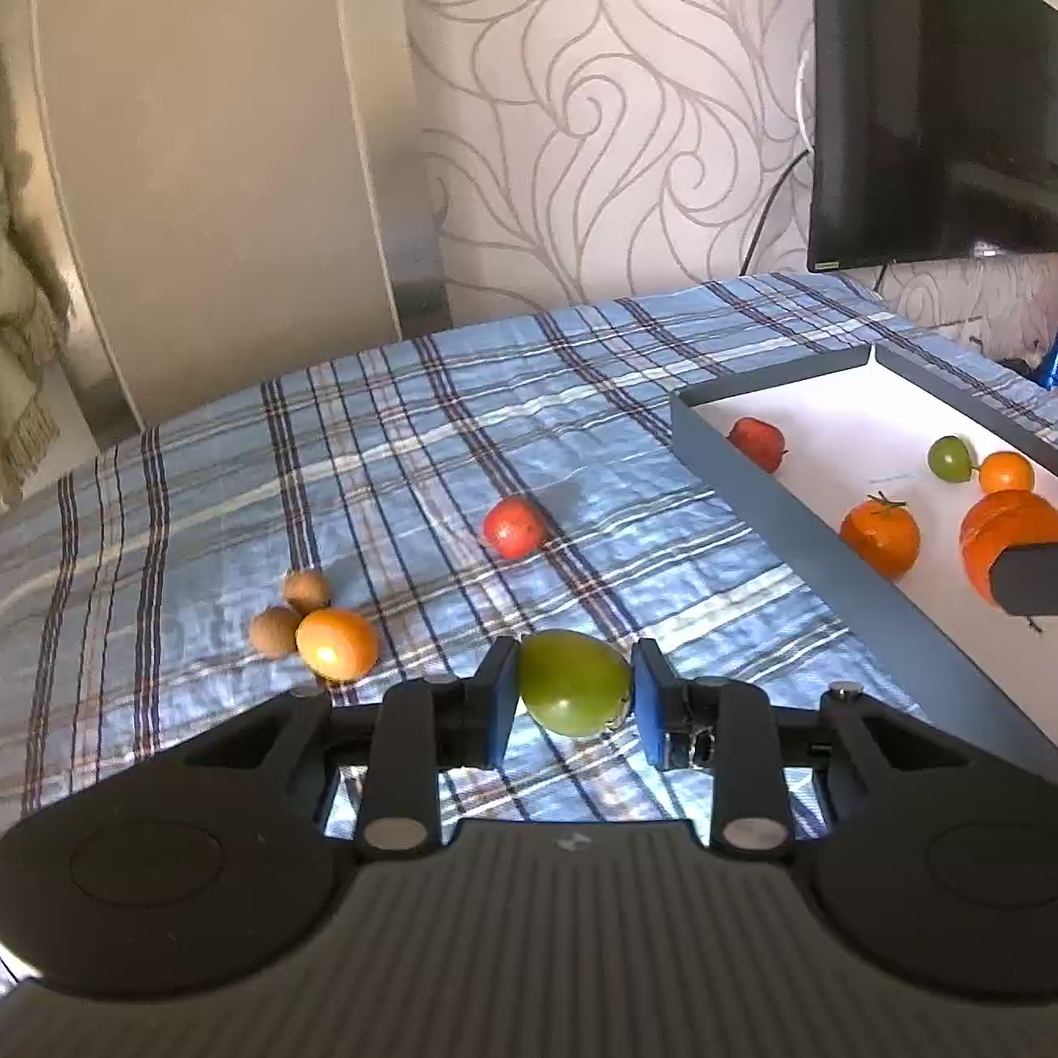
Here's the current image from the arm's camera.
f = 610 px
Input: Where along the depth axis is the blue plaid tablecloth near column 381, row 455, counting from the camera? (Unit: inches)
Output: About 15.5 in from the camera.
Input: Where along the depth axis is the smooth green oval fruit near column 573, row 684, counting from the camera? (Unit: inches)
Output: About 5.6 in from the camera.
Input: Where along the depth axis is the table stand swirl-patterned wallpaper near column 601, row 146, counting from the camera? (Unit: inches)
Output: About 22.9 in from the camera.
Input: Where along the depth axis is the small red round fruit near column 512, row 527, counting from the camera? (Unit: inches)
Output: About 11.6 in from the camera.
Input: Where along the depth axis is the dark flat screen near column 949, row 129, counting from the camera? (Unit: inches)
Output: About 25.0 in from the camera.
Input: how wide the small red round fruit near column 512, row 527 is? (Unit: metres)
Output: Probably around 0.030 m.
